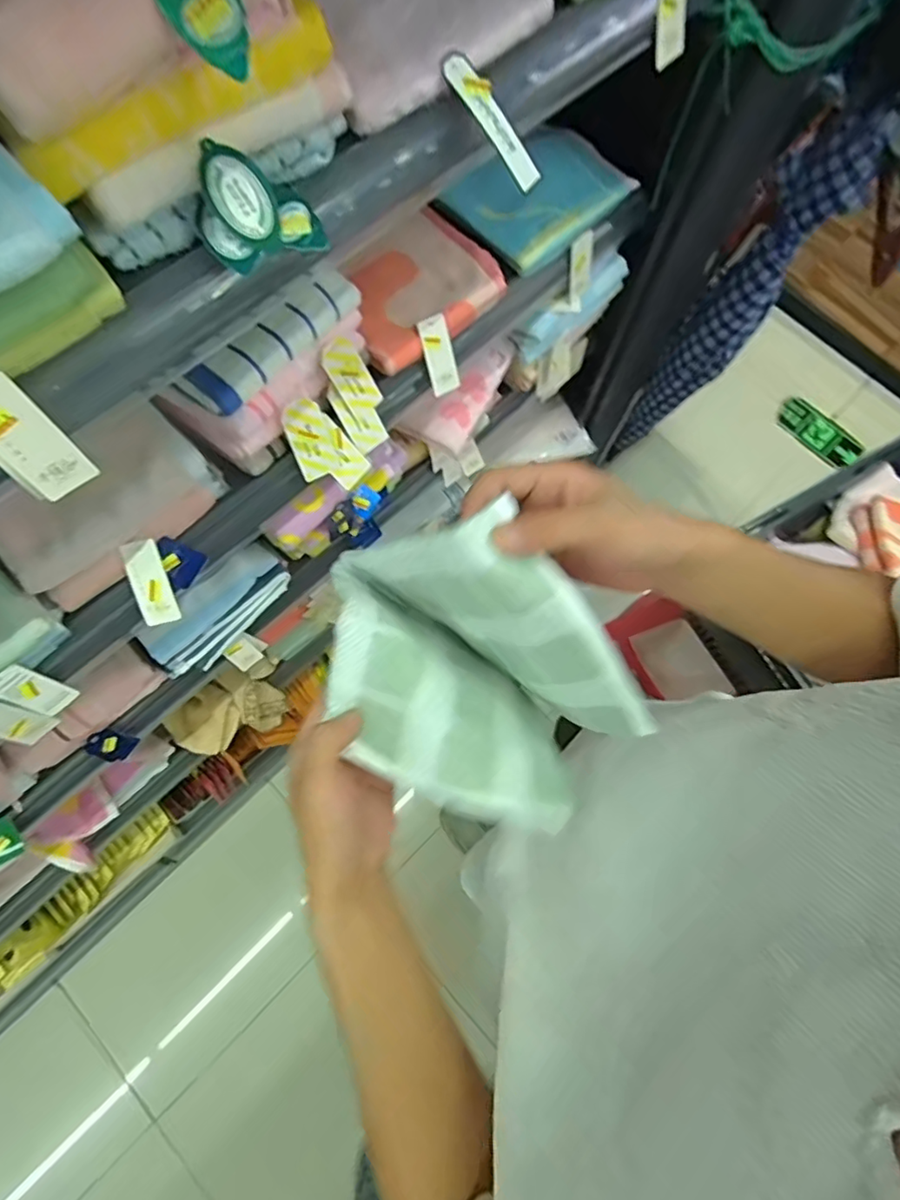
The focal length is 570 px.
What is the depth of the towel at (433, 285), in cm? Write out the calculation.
Edges: (368, 356), (495, 258)
Real size: about 17.8 cm
Size in pixels = sqrt((495 - 368)^2 + (356 - 258)^2) = 160 px
Depth = focal length * real size / size in pixels = 570 * 17.8 / 160 = 63.4 cm
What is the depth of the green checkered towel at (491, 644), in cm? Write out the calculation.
Edges: (379, 544), (556, 831)
Real size: about 20.6 cm
Size in pixels = sqrt((556 - 379)^2 + (831 - 544)^2) = 337 px
Depth = focal length * real size / size in pixels = 570 * 20.6 / 337 = 34.8 cm
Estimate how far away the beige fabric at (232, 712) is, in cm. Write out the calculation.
Edges: (169, 739), (279, 690)
Real size: about 22.1 cm
Size in pixels = sqrt((279 - 169)^2 + (739 - 690)^2) = 120 px
Depth = focal length * real size / size in pixels = 570 * 22.1 / 120 = 105.0 cm
